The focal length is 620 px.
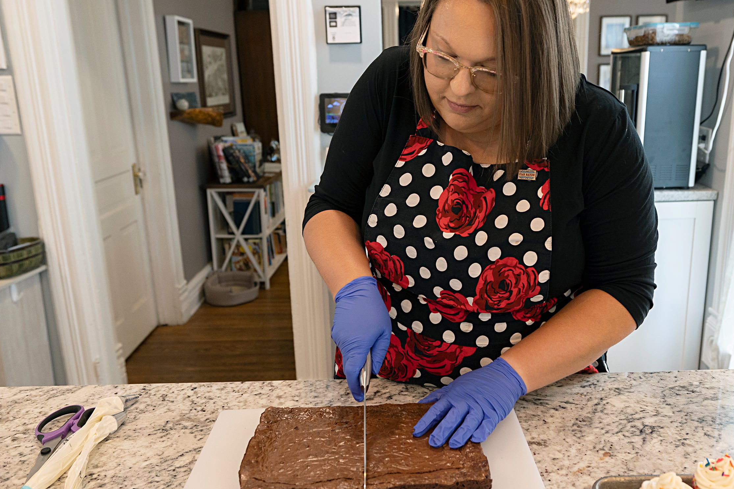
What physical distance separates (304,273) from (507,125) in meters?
1.60

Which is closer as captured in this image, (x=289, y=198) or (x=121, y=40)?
(x=289, y=198)

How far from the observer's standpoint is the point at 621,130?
105cm

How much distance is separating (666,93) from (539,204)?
1.62 m

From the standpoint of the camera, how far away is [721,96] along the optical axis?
235 cm

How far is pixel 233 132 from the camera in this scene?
5057 mm

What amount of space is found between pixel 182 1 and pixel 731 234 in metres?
3.50

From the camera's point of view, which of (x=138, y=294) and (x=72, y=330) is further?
(x=138, y=294)

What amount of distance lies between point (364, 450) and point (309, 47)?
1.83 metres

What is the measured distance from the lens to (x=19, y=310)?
2531 millimetres

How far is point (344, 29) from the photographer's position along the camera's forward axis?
2345 millimetres

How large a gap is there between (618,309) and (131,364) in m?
3.00

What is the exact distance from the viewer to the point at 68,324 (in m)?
2.72

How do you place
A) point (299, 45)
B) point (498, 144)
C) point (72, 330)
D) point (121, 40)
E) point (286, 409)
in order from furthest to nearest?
1. point (121, 40)
2. point (72, 330)
3. point (299, 45)
4. point (498, 144)
5. point (286, 409)

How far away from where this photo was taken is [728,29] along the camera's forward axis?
229 centimetres

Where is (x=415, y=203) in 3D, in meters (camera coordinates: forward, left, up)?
(1.15, -0.09, 0.08)

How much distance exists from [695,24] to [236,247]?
3.21m

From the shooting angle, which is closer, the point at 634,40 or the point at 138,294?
the point at 634,40

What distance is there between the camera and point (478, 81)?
984 mm

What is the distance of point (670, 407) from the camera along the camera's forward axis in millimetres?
968

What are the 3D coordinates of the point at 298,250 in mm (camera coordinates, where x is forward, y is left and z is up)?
(2452, 263, -22)

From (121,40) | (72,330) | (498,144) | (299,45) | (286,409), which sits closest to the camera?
(286,409)

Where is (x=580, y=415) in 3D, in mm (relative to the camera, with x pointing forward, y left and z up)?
(962, -339, -272)
